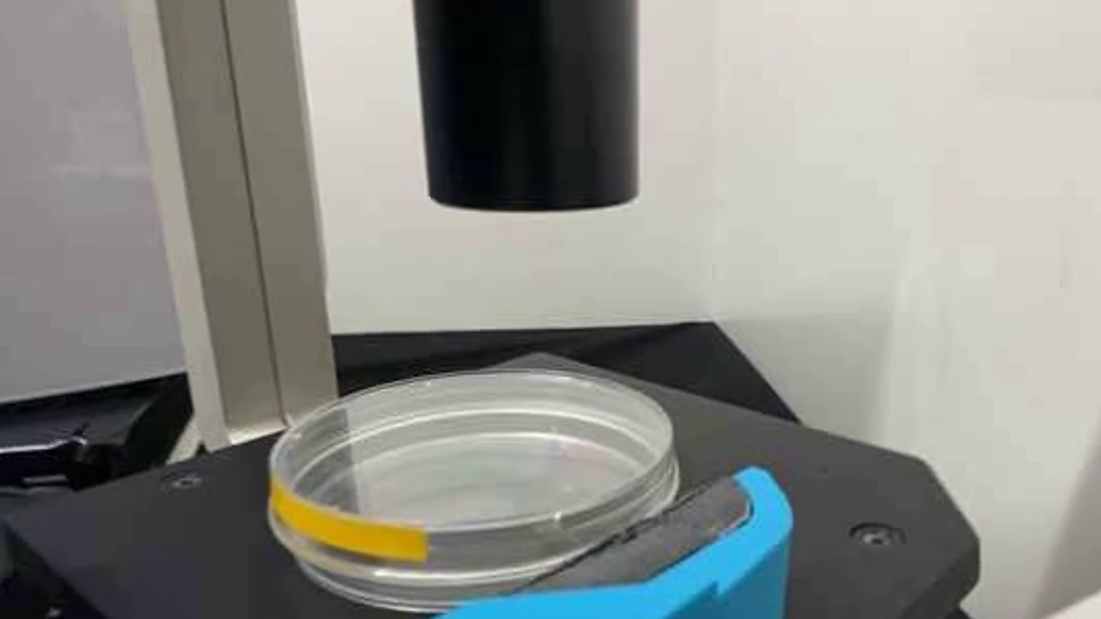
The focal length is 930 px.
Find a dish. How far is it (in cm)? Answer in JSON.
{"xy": [472, 475], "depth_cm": 22.1}
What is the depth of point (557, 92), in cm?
18.1
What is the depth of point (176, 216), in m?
0.28
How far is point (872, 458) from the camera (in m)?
0.25
